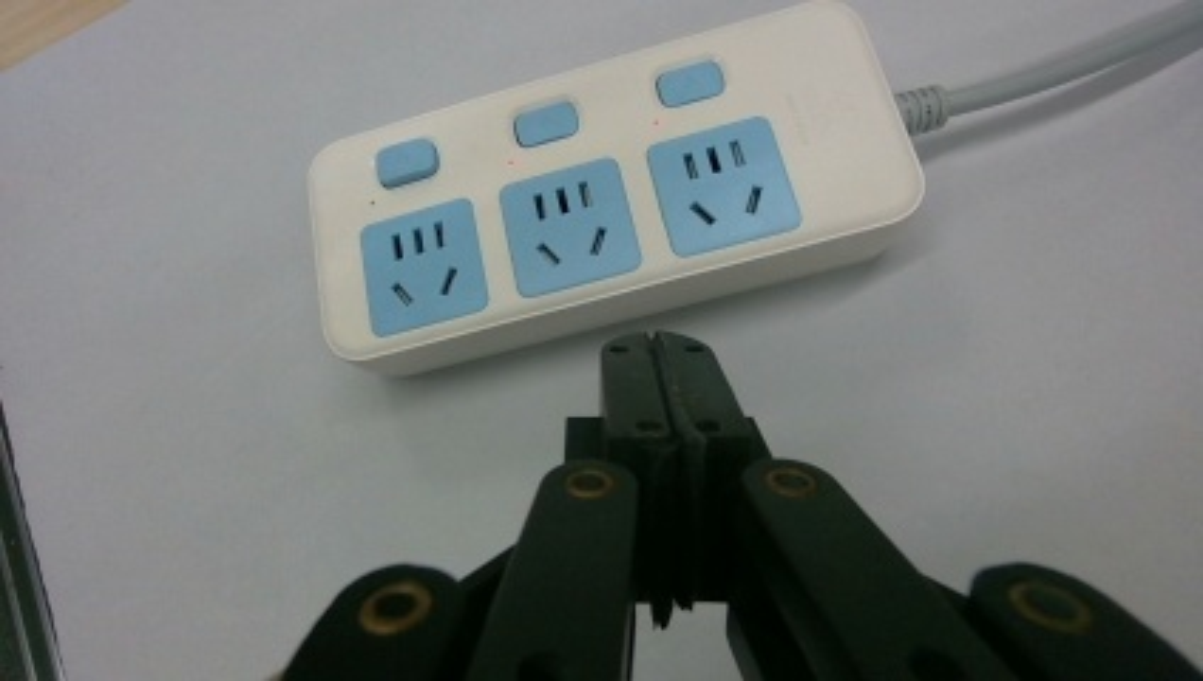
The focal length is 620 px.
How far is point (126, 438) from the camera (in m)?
0.21
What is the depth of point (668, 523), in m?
0.08
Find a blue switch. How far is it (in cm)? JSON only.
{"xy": [407, 163], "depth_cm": 17.6}
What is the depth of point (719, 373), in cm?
10.2
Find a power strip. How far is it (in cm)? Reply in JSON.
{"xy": [688, 174], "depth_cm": 16.5}
